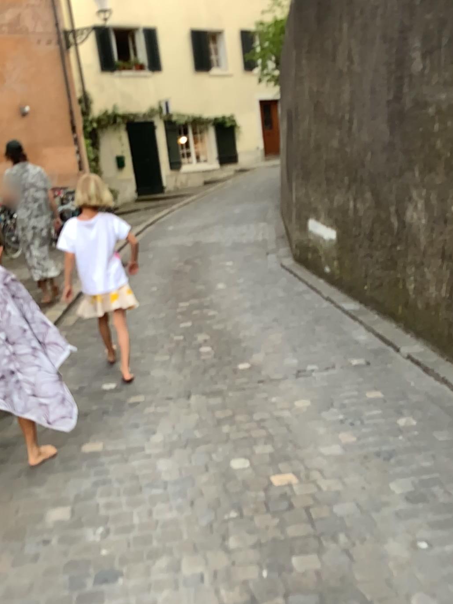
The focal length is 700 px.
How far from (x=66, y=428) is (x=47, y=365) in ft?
0.96

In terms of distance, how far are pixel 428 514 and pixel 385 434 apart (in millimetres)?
724

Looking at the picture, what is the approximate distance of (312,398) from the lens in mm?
3807

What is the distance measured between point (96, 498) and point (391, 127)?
3.22 m

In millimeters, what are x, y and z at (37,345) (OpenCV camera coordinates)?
(-825, 192, 3060)

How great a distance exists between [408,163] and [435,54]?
2.28 ft

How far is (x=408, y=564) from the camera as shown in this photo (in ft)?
7.46

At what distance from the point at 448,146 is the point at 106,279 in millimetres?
2129

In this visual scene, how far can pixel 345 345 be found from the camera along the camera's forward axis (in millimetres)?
4659

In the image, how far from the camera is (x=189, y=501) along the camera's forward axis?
281 centimetres

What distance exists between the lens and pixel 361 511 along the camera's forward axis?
103 inches

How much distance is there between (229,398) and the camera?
154 inches

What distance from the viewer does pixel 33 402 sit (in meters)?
2.98

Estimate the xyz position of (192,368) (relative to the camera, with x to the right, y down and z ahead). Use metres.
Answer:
(-0.21, 0.43, 4.45)

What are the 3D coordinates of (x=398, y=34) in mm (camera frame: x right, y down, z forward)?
(1109, -1722, 4618)

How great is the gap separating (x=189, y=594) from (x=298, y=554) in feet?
1.36

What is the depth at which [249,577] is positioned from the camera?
89.5 inches

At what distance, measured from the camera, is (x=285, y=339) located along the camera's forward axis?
4.90 m
